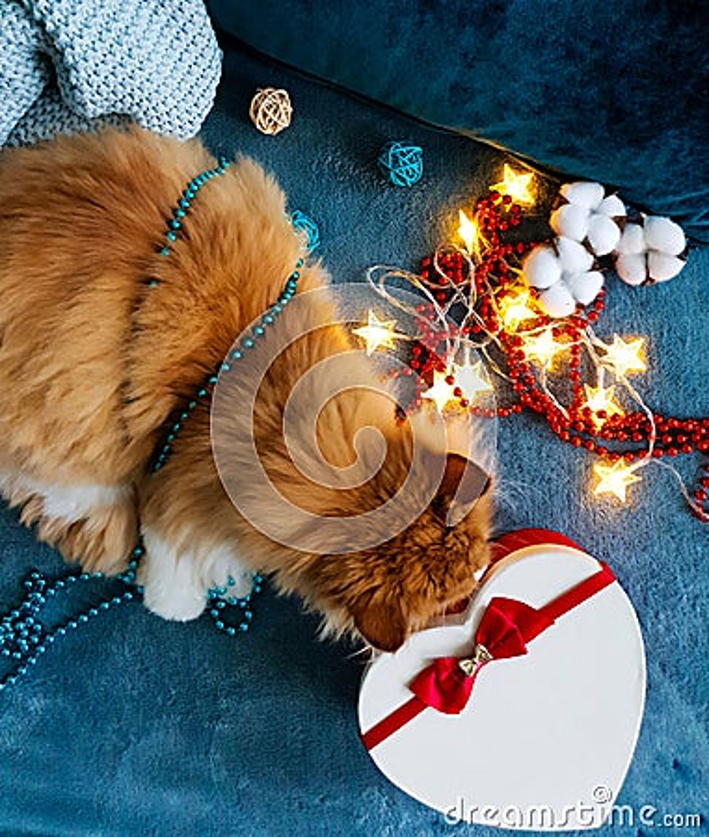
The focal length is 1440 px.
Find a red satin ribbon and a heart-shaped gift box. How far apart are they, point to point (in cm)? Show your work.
Red satin ribbon: pixel (495, 646), depth ≈ 87.4 cm
Heart-shaped gift box: pixel (516, 694), depth ≈ 89.8 cm
Difference in the image plane ≈ 3.7 cm
Depth difference = 89.8 − 87.4 = 2.4 cm
Straight-line distance = √(difference in the image plane² + depth difference²) = √(3.7² + 2.4²) = 4.4 cm
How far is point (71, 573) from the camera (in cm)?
96.2
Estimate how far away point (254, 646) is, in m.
0.964
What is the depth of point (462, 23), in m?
0.860
